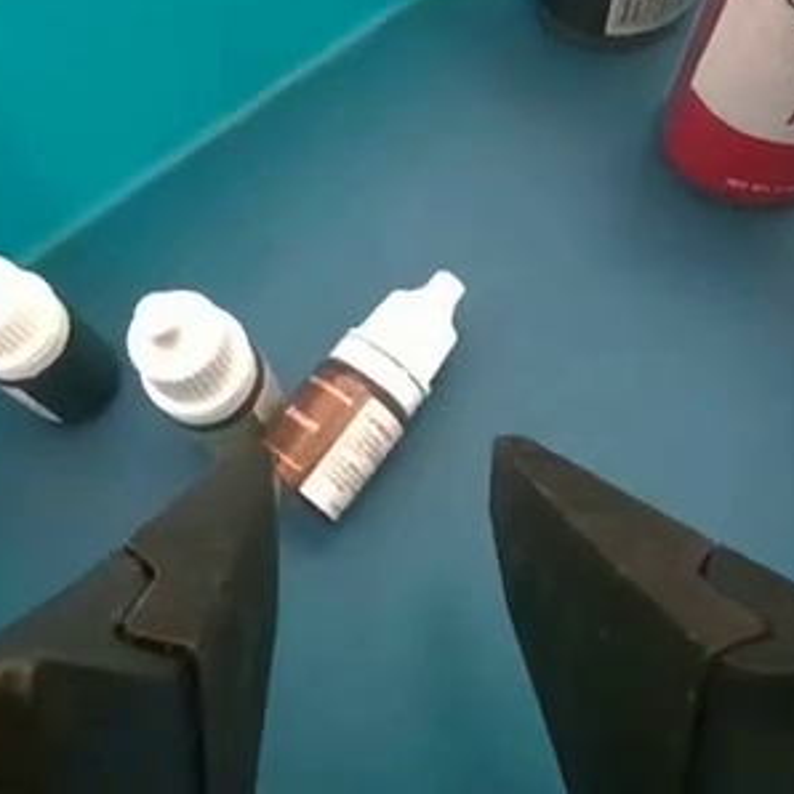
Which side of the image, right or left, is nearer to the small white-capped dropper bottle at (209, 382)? left
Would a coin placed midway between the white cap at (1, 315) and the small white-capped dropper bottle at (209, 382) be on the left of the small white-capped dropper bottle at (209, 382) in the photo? yes
